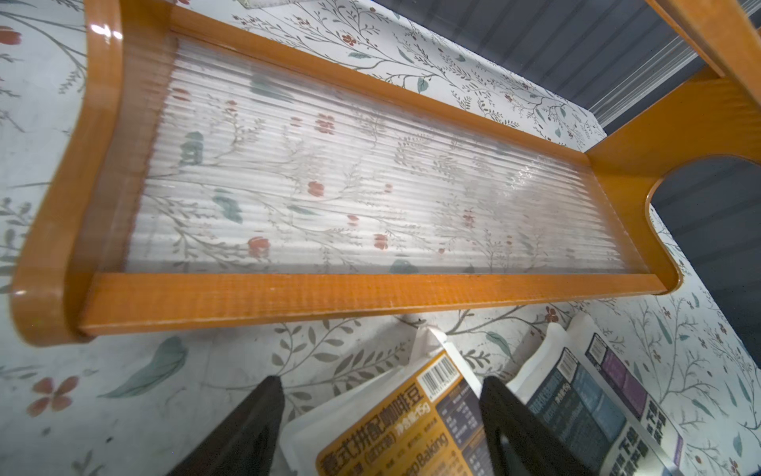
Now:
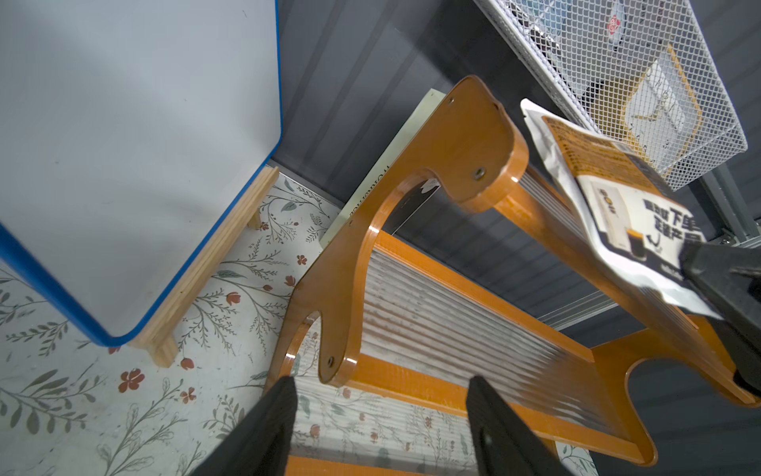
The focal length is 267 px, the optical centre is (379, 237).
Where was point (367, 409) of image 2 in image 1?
[360, 207]
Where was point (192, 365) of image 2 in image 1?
out of view
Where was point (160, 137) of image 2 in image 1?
out of view
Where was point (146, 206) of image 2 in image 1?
out of view
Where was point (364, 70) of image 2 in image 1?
out of view
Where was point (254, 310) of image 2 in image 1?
[64, 59]
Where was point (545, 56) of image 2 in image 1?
out of view
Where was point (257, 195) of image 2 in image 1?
out of view
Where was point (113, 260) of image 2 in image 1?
out of view
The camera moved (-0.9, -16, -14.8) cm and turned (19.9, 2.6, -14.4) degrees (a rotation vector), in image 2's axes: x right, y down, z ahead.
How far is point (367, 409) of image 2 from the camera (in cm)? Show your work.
Match in image 1: (360, 207)
Lens distortion: small, but non-square pixels can throw off triangulation
Depth ≈ 33.3 cm
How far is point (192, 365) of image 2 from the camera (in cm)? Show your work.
Match in image 1: out of view, so can't triangulate
Depth ≈ 25.6 cm
